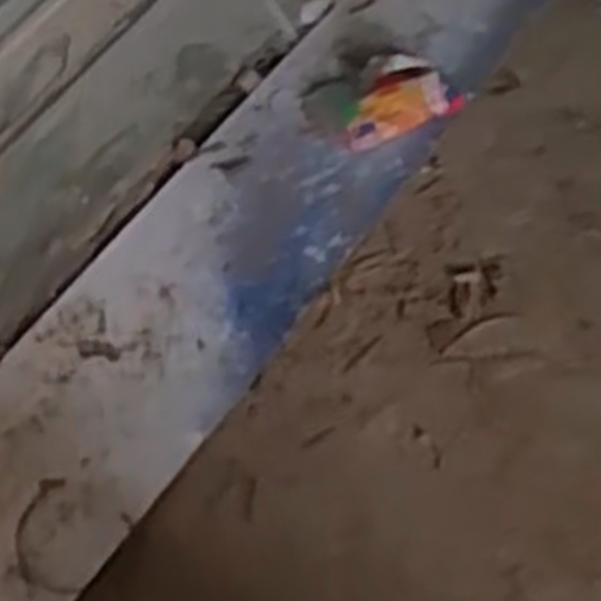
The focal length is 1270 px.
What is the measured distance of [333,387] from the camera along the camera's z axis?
1.32m

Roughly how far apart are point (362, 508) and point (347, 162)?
0.43 m

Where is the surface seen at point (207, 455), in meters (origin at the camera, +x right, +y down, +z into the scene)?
(-0.091, 0.151, 1.251)

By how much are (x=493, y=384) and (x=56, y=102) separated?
554 mm

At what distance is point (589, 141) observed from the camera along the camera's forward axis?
1.49m

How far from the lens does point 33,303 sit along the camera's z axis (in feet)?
4.34

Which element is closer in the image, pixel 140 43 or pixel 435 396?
pixel 435 396

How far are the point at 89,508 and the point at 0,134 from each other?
41.6cm

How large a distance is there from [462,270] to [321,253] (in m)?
0.15

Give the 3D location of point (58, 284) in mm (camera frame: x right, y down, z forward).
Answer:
(-258, -16, 1340)

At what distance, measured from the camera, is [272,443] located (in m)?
1.27

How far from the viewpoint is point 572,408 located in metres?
1.29

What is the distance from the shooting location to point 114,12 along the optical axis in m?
1.43

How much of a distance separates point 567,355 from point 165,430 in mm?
413

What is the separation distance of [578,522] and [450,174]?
432 mm

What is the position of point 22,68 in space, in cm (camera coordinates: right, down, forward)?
(-30.3, -25.3, 135.4)

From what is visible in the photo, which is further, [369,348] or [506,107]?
[506,107]

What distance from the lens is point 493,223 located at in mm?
1439

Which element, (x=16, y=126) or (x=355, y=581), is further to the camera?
(x=16, y=126)

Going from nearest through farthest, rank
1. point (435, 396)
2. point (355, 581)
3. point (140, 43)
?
point (355, 581) → point (435, 396) → point (140, 43)

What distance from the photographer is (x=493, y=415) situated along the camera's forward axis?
1293 millimetres

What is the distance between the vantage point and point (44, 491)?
47.93 inches

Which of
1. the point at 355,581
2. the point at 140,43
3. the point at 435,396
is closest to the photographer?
the point at 355,581
